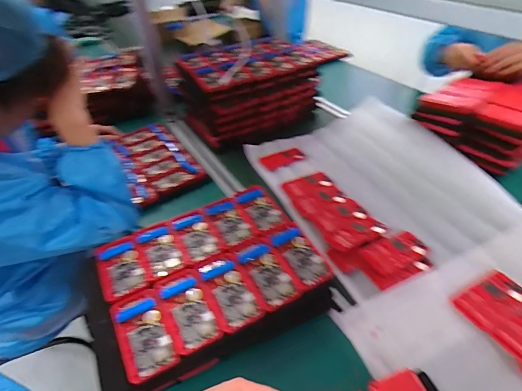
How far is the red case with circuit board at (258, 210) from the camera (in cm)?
62.6
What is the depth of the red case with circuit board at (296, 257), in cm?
55.0
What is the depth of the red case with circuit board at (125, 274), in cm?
54.2
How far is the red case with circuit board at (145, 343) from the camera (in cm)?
46.8
